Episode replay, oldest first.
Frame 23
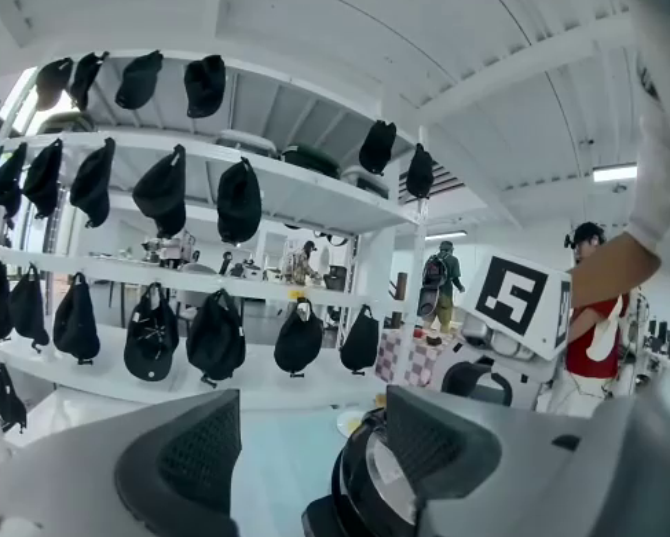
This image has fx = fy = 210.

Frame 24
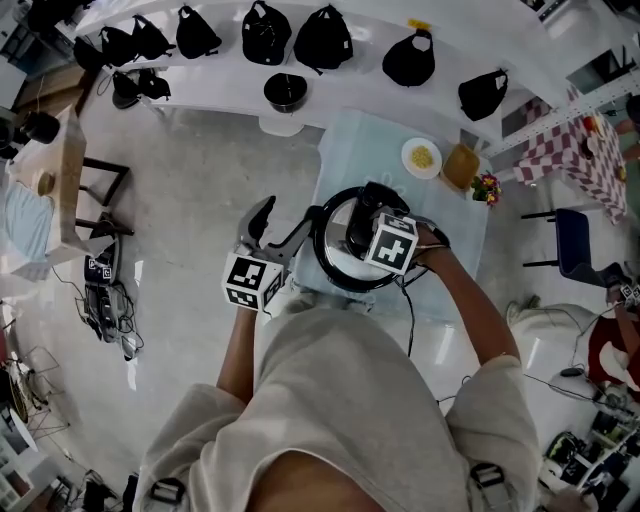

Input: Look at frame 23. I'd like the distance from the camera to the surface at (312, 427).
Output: The surface at (312, 427) sits about 18.9 inches away.
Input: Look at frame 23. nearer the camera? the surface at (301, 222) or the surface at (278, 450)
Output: Should be the surface at (278, 450).
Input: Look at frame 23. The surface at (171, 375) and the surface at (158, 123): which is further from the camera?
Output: The surface at (158, 123) lies farther out.
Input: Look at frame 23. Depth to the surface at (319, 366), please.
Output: The camera is 39.6 inches from the surface at (319, 366).
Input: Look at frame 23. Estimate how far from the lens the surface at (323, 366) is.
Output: Roughly 40.0 inches from the viewpoint.
